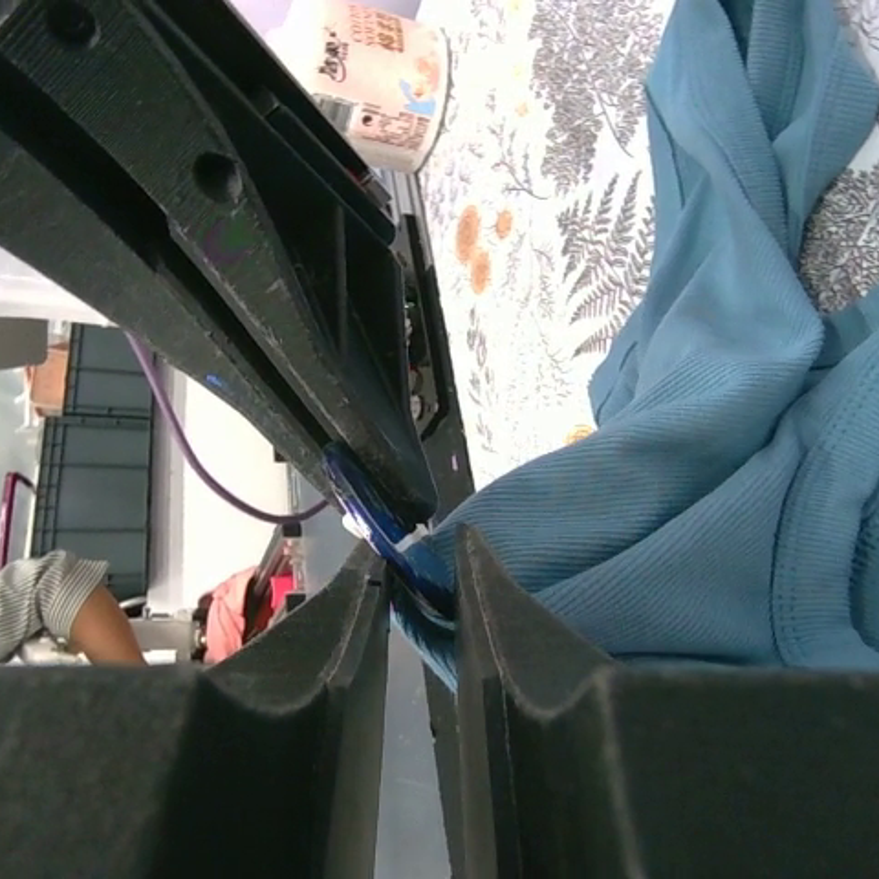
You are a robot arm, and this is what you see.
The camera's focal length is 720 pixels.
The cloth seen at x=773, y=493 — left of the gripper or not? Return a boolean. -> False
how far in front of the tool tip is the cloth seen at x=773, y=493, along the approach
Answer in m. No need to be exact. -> 0.04 meters
